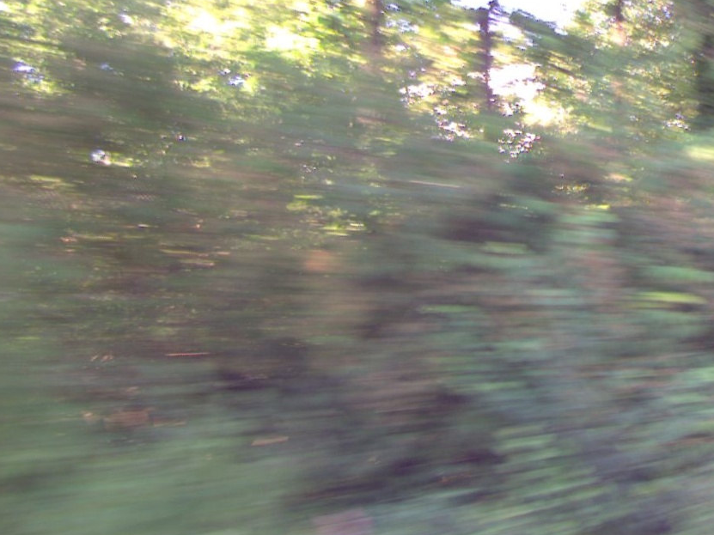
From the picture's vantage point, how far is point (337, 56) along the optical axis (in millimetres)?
3474

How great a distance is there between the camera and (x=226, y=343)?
3.50 meters

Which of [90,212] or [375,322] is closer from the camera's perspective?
[90,212]

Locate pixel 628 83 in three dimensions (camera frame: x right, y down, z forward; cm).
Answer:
(127, -83, 388)

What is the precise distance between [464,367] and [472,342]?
119 millimetres

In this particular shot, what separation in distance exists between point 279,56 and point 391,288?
1.06 m

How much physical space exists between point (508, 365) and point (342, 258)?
81 cm

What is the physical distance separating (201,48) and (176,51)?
22cm

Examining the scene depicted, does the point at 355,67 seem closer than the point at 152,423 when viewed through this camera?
Yes

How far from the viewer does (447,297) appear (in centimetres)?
357

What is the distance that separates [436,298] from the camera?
3707mm

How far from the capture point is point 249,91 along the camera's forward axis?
3.48 metres

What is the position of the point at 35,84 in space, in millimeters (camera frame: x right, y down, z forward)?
(-1283, -715, 3727)

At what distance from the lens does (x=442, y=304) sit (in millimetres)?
3427

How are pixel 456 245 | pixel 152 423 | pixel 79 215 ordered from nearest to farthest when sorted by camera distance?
pixel 79 215 → pixel 456 245 → pixel 152 423

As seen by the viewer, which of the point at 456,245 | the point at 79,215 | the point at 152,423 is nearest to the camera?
the point at 79,215

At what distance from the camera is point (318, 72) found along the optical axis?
3.38 metres

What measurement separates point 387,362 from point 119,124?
1390 mm

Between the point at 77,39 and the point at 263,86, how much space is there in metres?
0.72

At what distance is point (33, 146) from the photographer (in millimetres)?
3906

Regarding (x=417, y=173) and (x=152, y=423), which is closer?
(x=417, y=173)

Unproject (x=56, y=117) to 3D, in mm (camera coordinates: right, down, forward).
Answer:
(-1074, -522, 3316)

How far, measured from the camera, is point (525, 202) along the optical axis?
3689 millimetres
